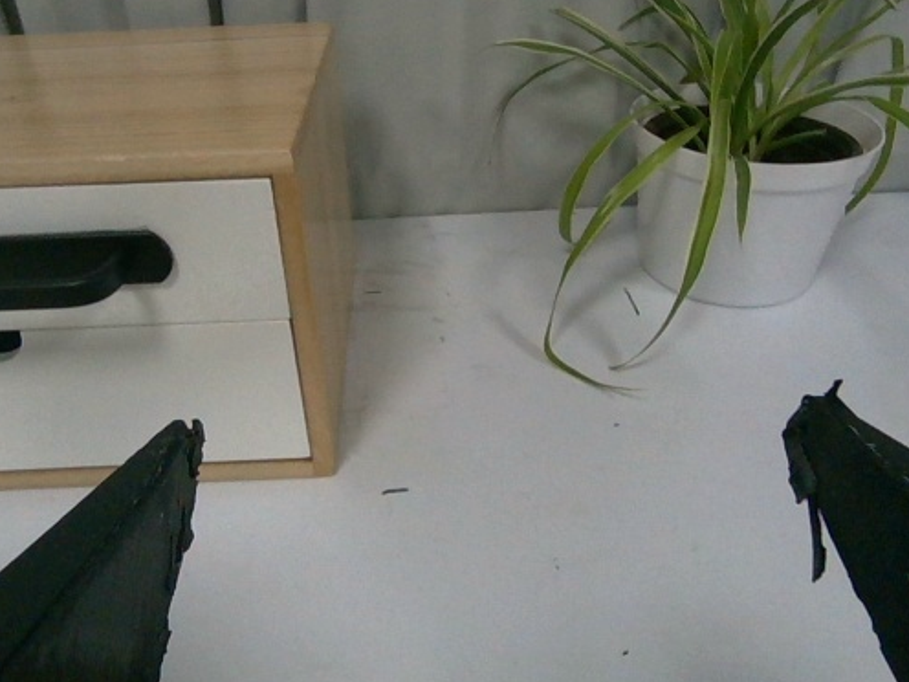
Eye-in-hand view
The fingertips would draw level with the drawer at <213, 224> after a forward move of 23 centimetres.
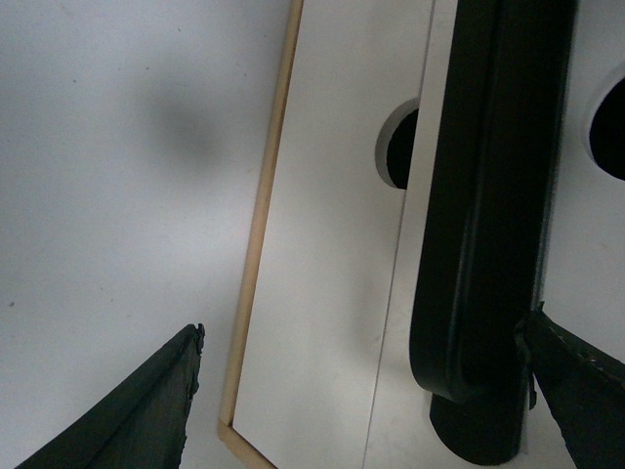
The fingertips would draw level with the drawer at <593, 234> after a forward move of 2 centimetres.
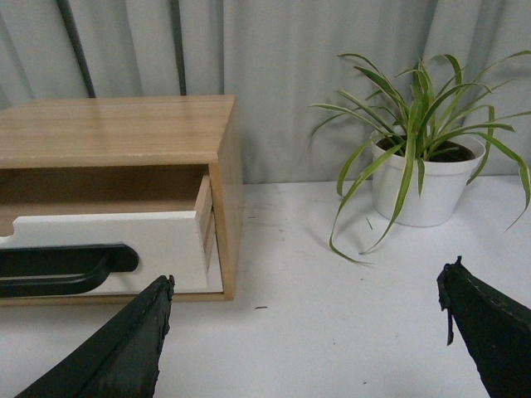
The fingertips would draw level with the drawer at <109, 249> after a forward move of 13 centimetres.
